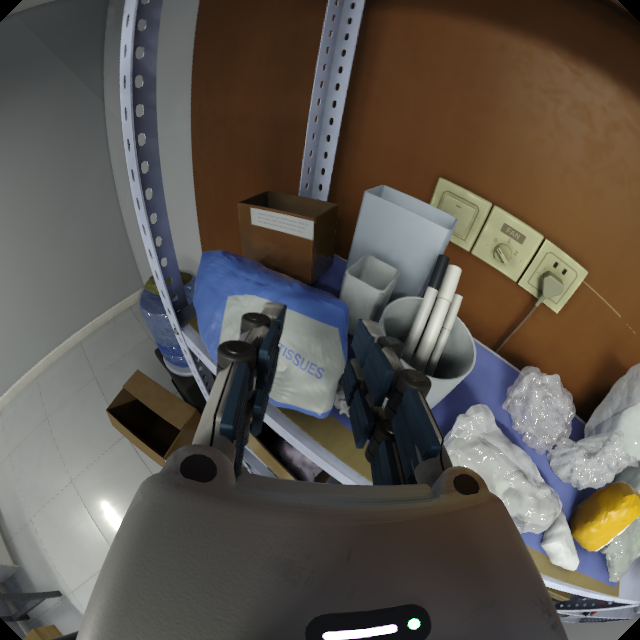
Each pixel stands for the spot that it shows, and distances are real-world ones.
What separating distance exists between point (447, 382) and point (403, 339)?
0.12 meters

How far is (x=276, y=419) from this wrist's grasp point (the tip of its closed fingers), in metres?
0.15

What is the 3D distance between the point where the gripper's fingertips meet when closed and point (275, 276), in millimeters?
178

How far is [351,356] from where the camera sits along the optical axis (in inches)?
12.78

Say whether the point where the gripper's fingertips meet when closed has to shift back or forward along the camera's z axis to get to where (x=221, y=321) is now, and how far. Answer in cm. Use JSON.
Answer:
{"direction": "forward", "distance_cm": 13.2}

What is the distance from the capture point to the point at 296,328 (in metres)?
0.25

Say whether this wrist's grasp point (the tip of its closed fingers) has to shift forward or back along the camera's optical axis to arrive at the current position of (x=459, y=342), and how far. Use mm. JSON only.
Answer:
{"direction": "forward", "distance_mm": 121}

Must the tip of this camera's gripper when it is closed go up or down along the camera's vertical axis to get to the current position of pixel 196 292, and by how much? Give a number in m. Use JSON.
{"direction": "up", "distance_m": 0.059}

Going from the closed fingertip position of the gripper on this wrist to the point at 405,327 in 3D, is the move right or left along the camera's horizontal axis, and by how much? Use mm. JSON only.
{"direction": "right", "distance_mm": 108}

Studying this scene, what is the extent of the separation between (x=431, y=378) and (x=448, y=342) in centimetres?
10.0

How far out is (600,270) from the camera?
214mm

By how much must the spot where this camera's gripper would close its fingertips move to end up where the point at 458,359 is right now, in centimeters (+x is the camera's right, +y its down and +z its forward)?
(15.8, 2.1, 12.0)

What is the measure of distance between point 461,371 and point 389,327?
10.0cm

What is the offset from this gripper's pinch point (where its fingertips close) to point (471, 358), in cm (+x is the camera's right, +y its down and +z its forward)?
(15.6, 1.6, 8.9)

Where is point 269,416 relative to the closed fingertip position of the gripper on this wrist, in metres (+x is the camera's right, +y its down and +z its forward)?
(-0.051, 0.078, 0.114)

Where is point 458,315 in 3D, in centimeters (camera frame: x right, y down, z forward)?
(24.5, -0.8, 42.3)

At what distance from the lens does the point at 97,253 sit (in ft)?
5.01

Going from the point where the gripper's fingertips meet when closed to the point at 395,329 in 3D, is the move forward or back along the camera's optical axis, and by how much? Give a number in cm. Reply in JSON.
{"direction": "forward", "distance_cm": 16.8}

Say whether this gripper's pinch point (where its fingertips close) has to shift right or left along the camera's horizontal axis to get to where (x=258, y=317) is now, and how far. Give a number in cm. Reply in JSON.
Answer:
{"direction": "left", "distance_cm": 2.7}

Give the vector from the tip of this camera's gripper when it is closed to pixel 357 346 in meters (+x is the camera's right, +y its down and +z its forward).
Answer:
(0.024, -0.008, 0.006)
